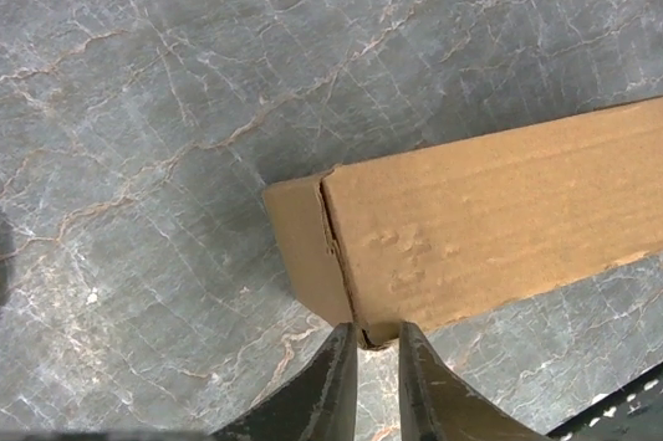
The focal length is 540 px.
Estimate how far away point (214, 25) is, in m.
0.218
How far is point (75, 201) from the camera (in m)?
0.205
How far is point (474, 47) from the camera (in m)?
0.261
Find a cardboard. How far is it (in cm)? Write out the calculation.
Position in the image: (457, 227)
Edge pixels: (533, 126), (575, 279)
Span in pixels = √((575 - 533)² + (279 - 126)²) = 159 px
Actual span ≈ 4.9 cm
Distance = focal length · actual span / span in pixels = 540 · 4.9 / 159 = 16.6 cm
